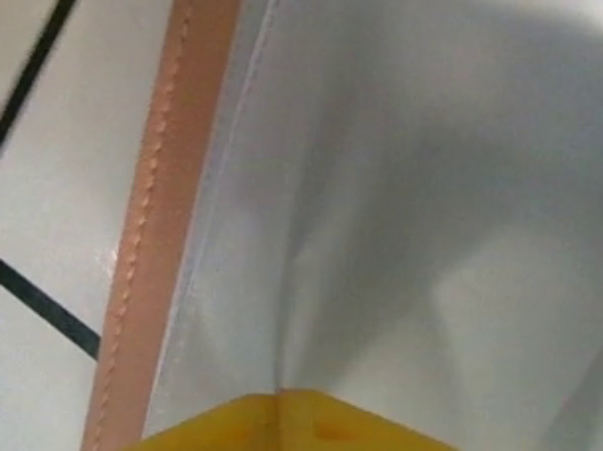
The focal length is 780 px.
Q: Checking: how far is the spot at [277, 177] from my camera right now? Use a full sentence.
A: Measured from the camera, the spot at [277, 177] is 117 millimeters away.
Q: Find the distance between the spot at [238, 208] and the camera. Use a full sentence.
A: The distance between the lens and the spot at [238, 208] is 120 millimeters.
Q: Is the spot at [109, 404] less than 200 millimeters from the camera? Yes or no?
A: Yes.
